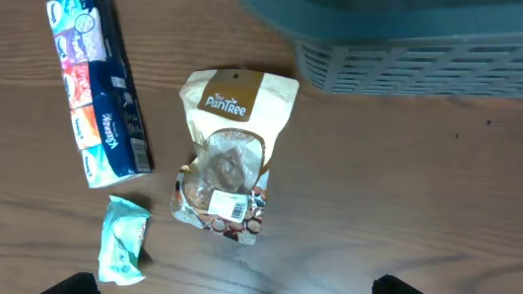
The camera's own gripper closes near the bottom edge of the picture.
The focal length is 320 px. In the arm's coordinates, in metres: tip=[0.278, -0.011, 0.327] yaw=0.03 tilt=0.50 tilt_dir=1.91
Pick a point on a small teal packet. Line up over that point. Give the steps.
Small teal packet: pixel (125, 225)
Spot straight below the gripper: (274, 208)
Gap right in the picture ≈ -0.195 m
Gap up in the picture ≈ -0.023 m
Picture right, in the arm's axes = (cos(yaw), sin(yaw)) = (cos(0.03), sin(0.03)) = (1.000, 0.030)
Picture up, in the arm's axes = (-sin(yaw), cos(yaw)) = (-0.030, 1.000)
Move = gap right * picture right + gap up * picture up = -0.195 * (1.000, 0.030) + (-0.023) * (-0.030, 1.000) = (-0.194, -0.029) m
New position = tip + move = (0.278, -0.011) + (-0.194, -0.029) = (0.084, -0.040) m
Distance to move = sqrt((-0.194)^2 + (-0.029)^2) = 0.196 m
Already lined up (within 0.02 m)? 0.196 >= 0.02, so no
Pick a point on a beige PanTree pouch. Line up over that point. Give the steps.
Beige PanTree pouch: pixel (238, 102)
Spot straight below the gripper: (274, 208)
Gap right in the picture ≈ -0.042 m
Gap up in the picture ≈ 0.132 m
Picture right, in the arm's axes = (cos(yaw), sin(yaw)) = (cos(0.03), sin(0.03)) = (1.000, 0.030)
Picture up, in the arm's axes = (-sin(yaw), cos(yaw)) = (-0.030, 1.000)
Move = gap right * picture right + gap up * picture up = -0.042 * (1.000, 0.030) + 0.132 * (-0.030, 1.000) = (-0.046, 0.131) m
New position = tip + move = (0.278, -0.011) + (-0.046, 0.131) = (0.232, 0.120) m
Distance to move = sqrt((-0.046)^2 + 0.131^2) = 0.139 m
Already lined up (within 0.02 m)? 0.139 >= 0.02, so no
